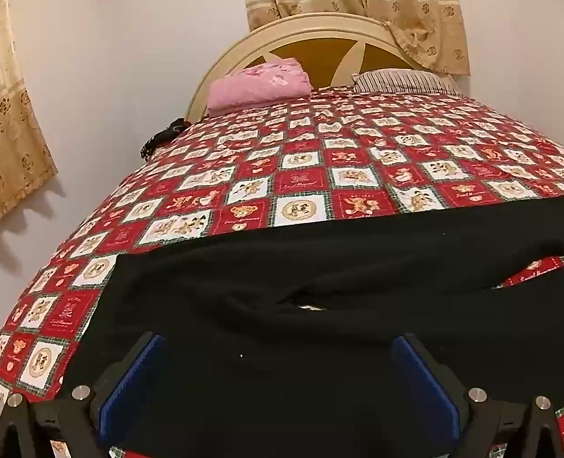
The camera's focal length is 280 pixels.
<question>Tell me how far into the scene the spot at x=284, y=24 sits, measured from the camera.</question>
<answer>139.7 cm</answer>
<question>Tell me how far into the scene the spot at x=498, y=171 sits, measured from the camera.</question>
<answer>39.4 cm</answer>
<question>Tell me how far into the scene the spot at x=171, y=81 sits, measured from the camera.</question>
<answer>168.2 cm</answer>
